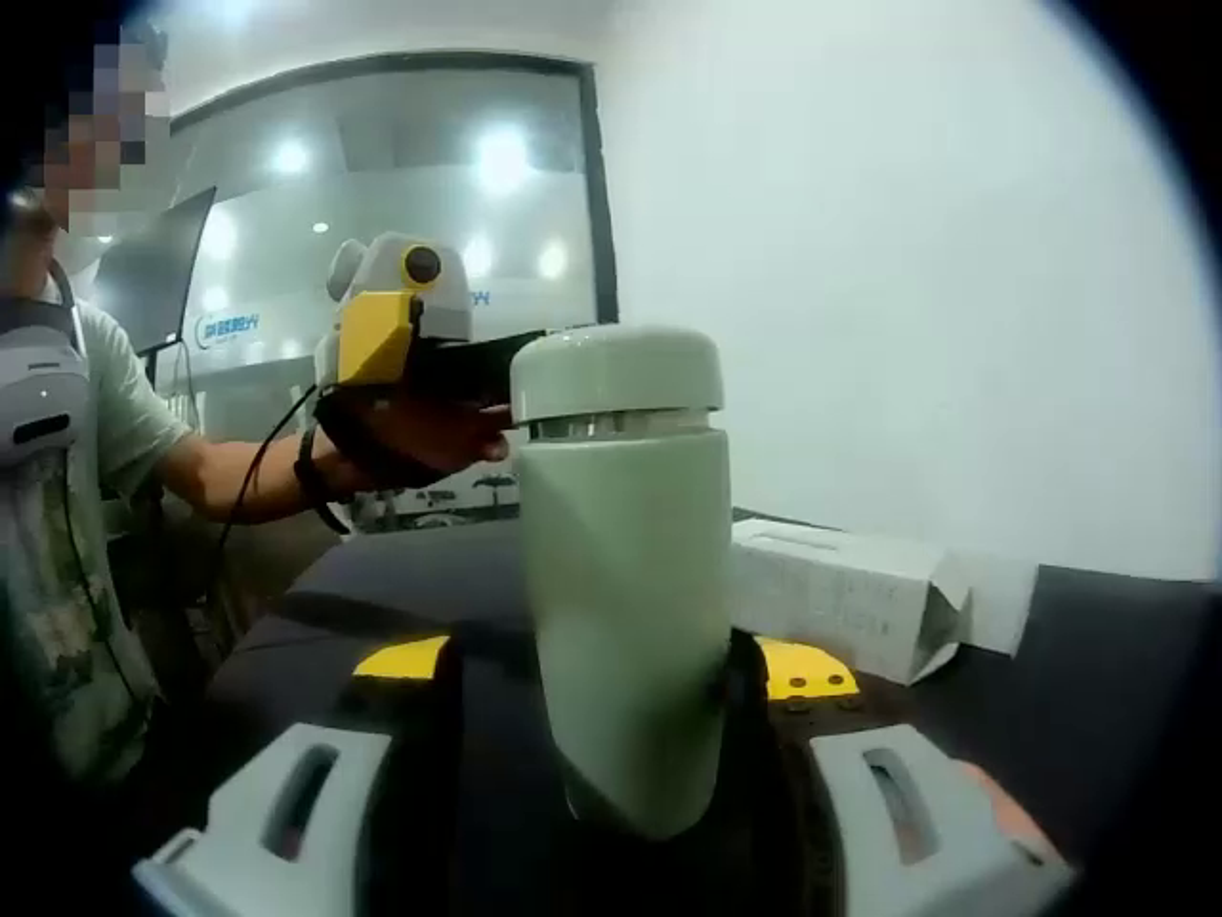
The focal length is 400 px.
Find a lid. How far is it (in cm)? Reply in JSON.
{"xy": [604, 367], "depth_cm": 9.1}
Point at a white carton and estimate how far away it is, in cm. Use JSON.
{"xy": [881, 602], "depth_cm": 17.1}
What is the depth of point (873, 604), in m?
0.176
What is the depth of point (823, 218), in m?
0.430
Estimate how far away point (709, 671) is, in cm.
9.8
